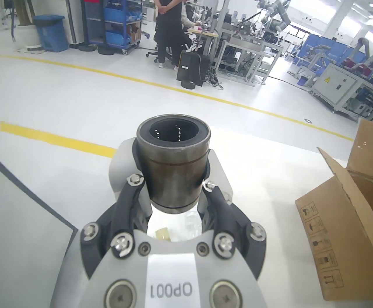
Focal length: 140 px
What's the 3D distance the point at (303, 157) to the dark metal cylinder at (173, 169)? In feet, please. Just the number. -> 2.3
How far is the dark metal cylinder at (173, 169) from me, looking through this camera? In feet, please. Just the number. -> 0.3
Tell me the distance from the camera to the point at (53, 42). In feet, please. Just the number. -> 7.5
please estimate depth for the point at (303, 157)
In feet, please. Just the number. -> 1.8
